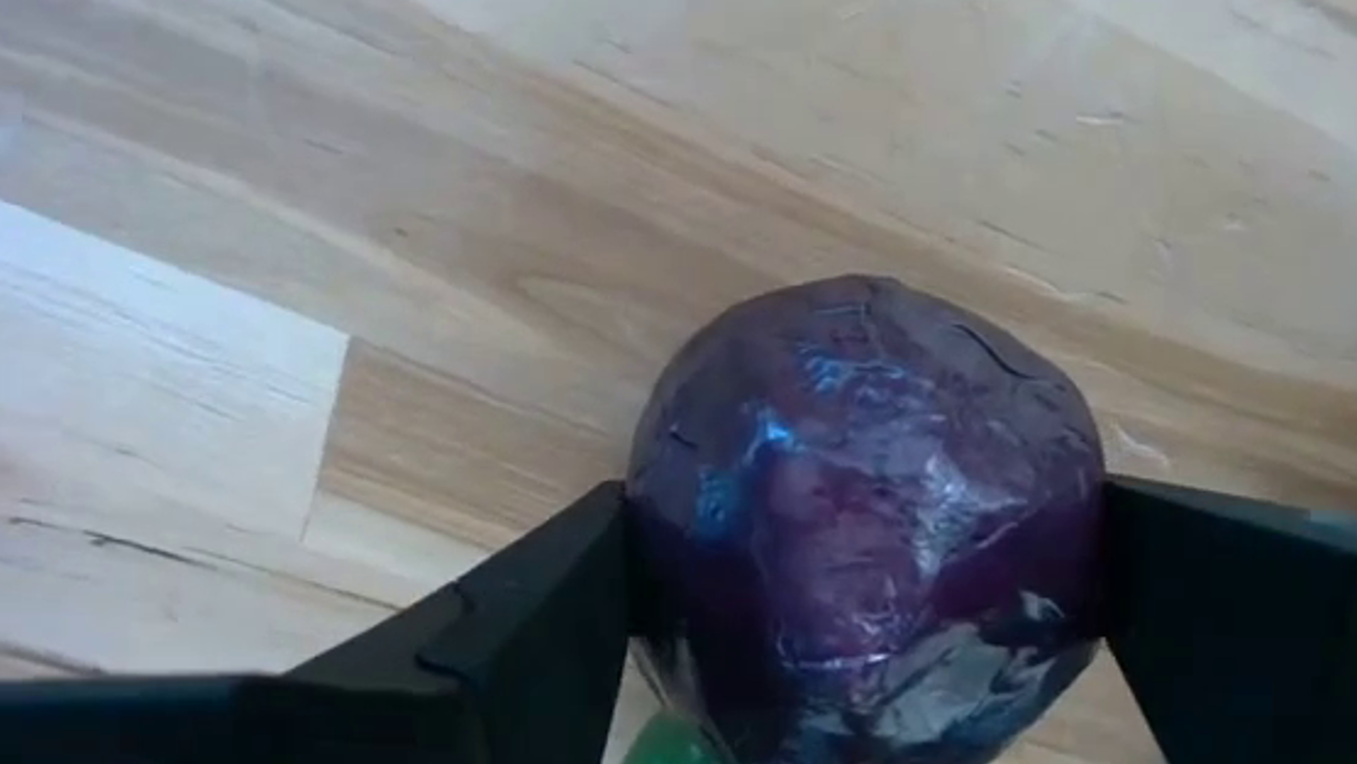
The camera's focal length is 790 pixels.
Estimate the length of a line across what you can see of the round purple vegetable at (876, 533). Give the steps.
Physical size ≈ 5.3 cm
Opposite edges: (638, 533), (1099, 533)
Size in pixels = 1099 - 638 = 461 px
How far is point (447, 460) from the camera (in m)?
0.136
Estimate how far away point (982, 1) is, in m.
0.108
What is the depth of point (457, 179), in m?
0.119
